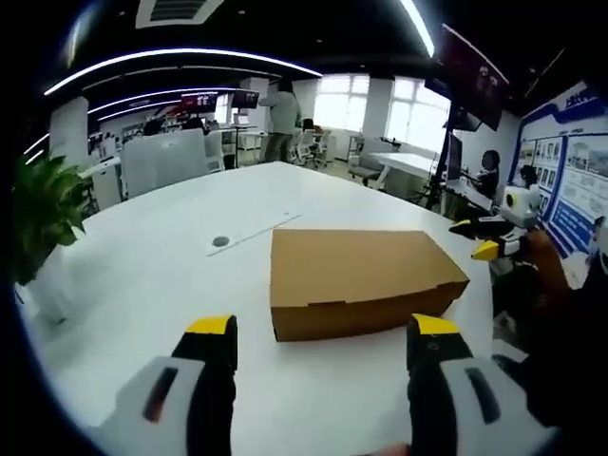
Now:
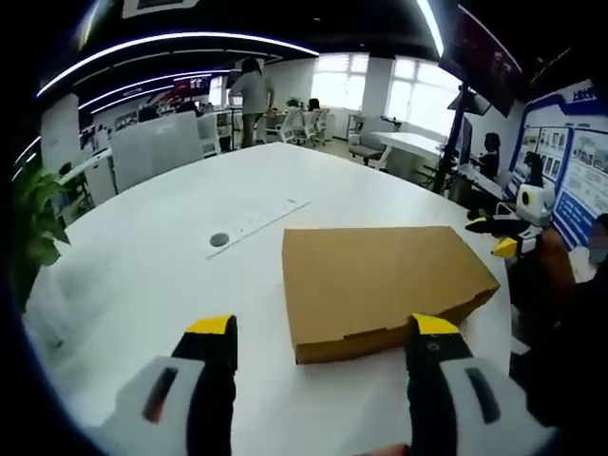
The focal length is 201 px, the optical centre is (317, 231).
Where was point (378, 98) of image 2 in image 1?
[378, 119]
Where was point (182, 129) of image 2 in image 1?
[189, 146]
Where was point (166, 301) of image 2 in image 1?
[171, 288]
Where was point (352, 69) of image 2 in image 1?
[353, 90]
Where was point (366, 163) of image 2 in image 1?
[365, 184]
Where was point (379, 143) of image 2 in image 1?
[377, 164]
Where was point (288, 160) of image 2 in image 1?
[286, 177]
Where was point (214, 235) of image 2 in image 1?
[215, 237]
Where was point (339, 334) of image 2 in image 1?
[309, 303]
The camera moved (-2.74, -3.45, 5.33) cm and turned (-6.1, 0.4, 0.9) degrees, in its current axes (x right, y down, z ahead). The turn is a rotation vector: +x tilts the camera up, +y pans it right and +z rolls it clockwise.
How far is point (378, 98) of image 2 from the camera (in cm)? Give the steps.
Same point in image 1: (378, 119)
Lens distortion: too large to triangulate
Depth ~ 410.1 cm
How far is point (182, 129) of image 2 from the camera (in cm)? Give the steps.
Same point in image 1: (189, 146)
Lens distortion: too large to triangulate
Depth ~ 68.7 cm
